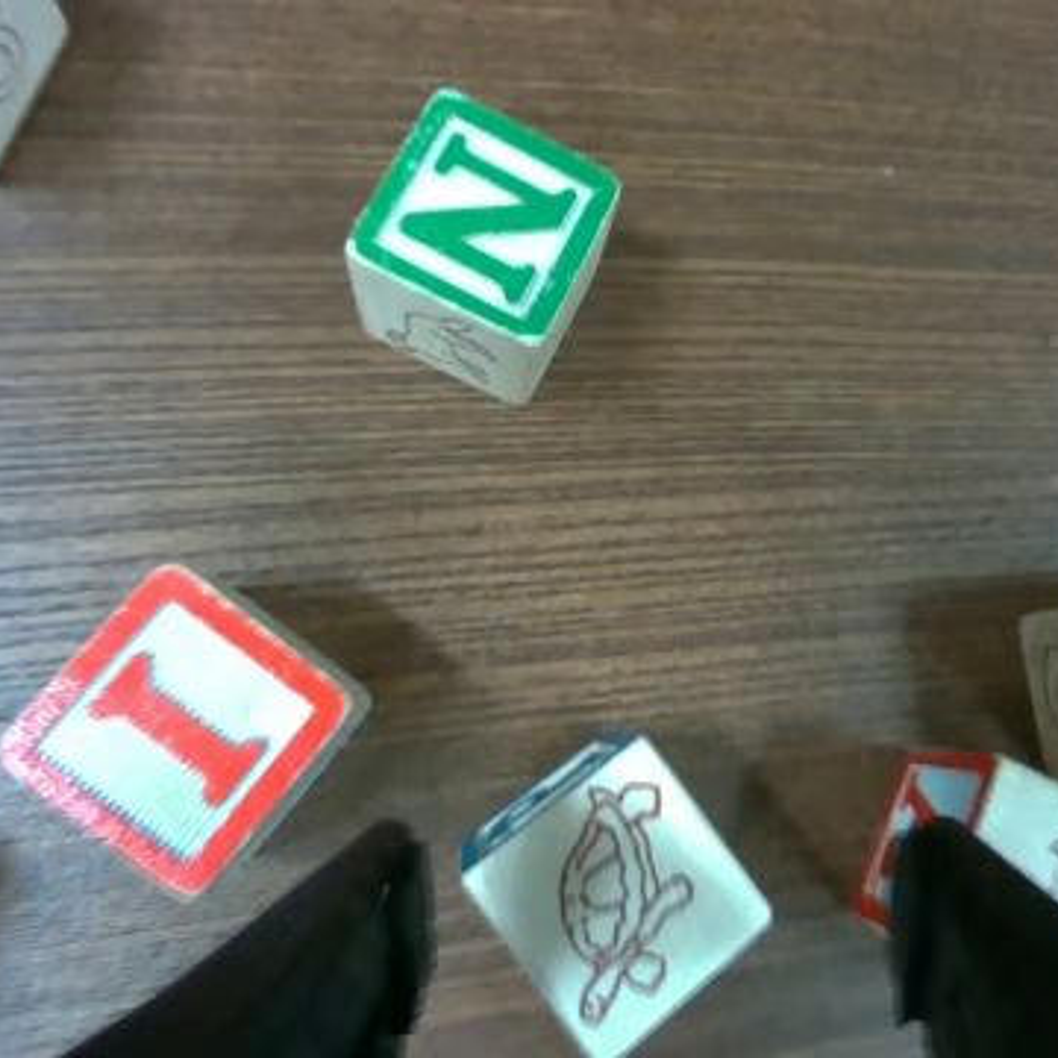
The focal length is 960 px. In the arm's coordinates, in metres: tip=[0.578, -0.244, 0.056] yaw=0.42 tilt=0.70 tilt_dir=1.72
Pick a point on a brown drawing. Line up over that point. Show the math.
Brown drawing: at (624, 900)
Spot straight below the gripper: (617, 837)
Offset right in the picture ~ 0.001 m
Offset up in the picture ~ -0.008 m
Picture right, in the arm's axes = (cos(yaw), sin(yaw)) = (cos(0.42), sin(0.42)) = (0.913, 0.408)
Picture up, in the arm's axes = (-sin(yaw), cos(yaw)) = (-0.408, 0.913)
Move = offset right * picture right + offset up * picture up = 0.001 * (0.913, 0.408) + (-0.008) * (-0.408, 0.913) = (0.004, -0.007) m
New position = tip + move = (0.578, -0.244) + (0.004, -0.007) = (0.582, -0.251) m
Length of the move = sqrt(0.004**2 + (-0.007)**2) = 0.008 m
Lined up before the move (within 0.02 m)? 0.008 < 0.02, so yes
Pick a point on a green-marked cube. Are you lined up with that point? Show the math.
Green-marked cube: at (480, 233)
Spot straight below the gripper: (617, 837)
Offset right in the picture ~ -0.021 m
Offset up in the picture ~ 0.082 m
Picture right, in the arm's axes = (cos(yaw), sin(yaw)) = (cos(0.42), sin(0.42)) = (0.913, 0.408)
Picture up, in the arm's axes = (-sin(yaw), cos(yaw)) = (-0.408, 0.913)
Move = offset right * picture right + offset up * picture up = -0.021 * (0.913, 0.408) + 0.082 * (-0.408, 0.913) = (-0.053, 0.066) m
New position = tip + move = (0.578, -0.244) + (-0.053, 0.066) = (0.525, -0.178) m
Length of the move = sqrt((-0.053)**2 + 0.066**2) = 0.085 m
Lined up (within 0.02 m)? 0.085 >= 0.02, so no
